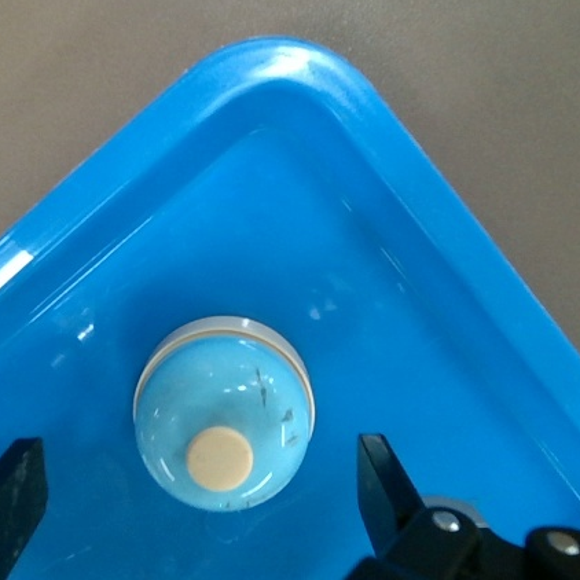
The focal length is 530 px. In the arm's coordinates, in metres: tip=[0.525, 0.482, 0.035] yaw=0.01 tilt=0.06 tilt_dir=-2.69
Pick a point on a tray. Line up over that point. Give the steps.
Tray: at (267, 194)
Spot straight below the gripper: (200, 445)
Offset right in the picture ≈ 0.021 m
Offset up in the picture ≈ 0.076 m
Picture right, in the arm's axes = (cos(yaw), sin(yaw)) = (cos(0.01), sin(0.01)) = (1.000, 0.010)
Picture up, in the arm's axes = (-sin(yaw), cos(yaw)) = (-0.010, 1.000)
Move = offset right × picture right + offset up × picture up = 0.021 × (1.000, 0.010) + 0.076 × (-0.010, 1.000) = (0.020, 0.076) m
New position = tip + move = (0.525, 0.482) + (0.020, 0.076) = (0.545, 0.558) m
Distance to move = √(0.020² + 0.076²) = 0.079 m
Lined up before moving (within 0.02 m)? 0.079 ≥ 0.02, so no
